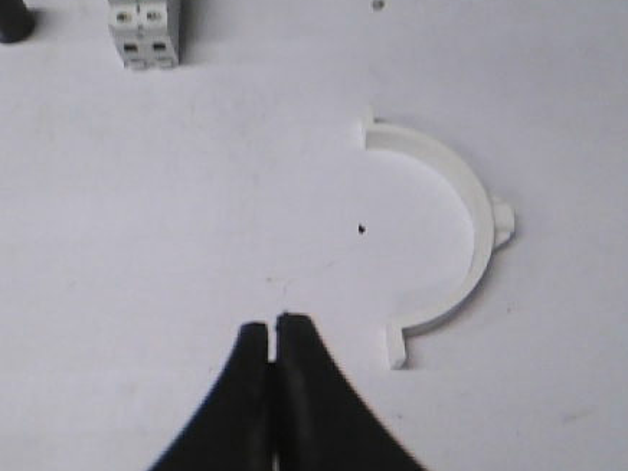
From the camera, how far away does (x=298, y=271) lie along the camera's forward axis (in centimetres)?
38.8

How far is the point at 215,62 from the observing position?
446 mm

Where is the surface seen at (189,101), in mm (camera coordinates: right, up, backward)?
(-78, 83, -434)

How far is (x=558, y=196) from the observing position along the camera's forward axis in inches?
16.06

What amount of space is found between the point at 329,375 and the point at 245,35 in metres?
0.394

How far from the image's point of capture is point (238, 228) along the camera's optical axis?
0.398 metres

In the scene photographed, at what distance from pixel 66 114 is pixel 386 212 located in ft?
0.675

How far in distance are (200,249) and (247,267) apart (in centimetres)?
2.8

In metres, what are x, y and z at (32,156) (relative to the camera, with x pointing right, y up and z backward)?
(-0.169, 0.047, -0.417)

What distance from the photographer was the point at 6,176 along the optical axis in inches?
16.19

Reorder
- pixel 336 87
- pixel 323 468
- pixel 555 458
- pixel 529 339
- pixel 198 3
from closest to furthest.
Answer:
pixel 323 468, pixel 555 458, pixel 529 339, pixel 336 87, pixel 198 3

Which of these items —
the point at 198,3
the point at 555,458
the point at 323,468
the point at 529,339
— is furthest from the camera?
the point at 198,3

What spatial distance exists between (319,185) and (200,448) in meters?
0.336

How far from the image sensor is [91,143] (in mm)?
421

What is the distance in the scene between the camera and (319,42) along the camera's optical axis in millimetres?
452

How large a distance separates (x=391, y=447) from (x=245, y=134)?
35.9cm

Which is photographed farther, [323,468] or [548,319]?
[548,319]

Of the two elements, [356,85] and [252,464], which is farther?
[356,85]

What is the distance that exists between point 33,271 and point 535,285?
271 millimetres

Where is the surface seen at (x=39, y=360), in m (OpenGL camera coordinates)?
(-0.142, -0.065, -0.368)

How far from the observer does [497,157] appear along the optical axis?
16.44 inches

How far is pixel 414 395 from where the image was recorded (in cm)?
36.2

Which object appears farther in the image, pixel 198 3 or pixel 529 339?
pixel 198 3
